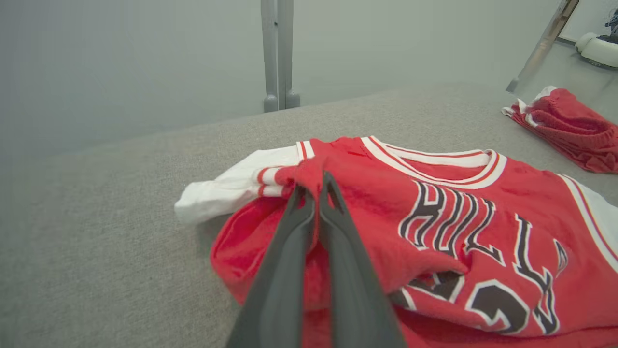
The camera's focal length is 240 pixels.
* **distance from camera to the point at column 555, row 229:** 0.184 m.
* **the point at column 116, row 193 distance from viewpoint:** 0.202 m.
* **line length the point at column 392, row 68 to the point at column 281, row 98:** 0.367 m.
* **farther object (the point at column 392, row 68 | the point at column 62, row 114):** The point at column 392, row 68.
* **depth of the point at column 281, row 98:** 0.676 m.
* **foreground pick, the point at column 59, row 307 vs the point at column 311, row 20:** The point at column 59, row 307.
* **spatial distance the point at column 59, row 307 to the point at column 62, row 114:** 0.504 m.
